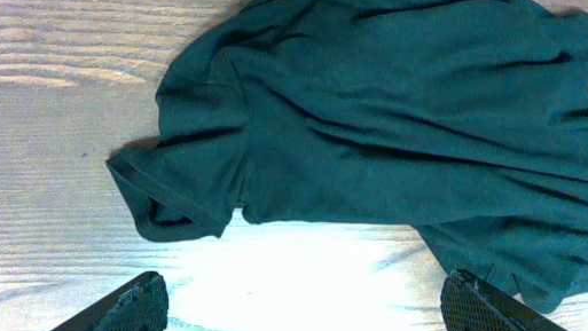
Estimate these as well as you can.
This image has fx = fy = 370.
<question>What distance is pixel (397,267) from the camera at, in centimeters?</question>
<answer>38.8</answer>
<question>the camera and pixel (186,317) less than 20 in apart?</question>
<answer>Yes</answer>
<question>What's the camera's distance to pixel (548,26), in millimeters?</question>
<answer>384</answer>
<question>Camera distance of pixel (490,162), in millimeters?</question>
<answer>389</answer>
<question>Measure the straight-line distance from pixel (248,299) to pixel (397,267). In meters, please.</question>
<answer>0.156</answer>
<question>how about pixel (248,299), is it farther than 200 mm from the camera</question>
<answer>Yes</answer>
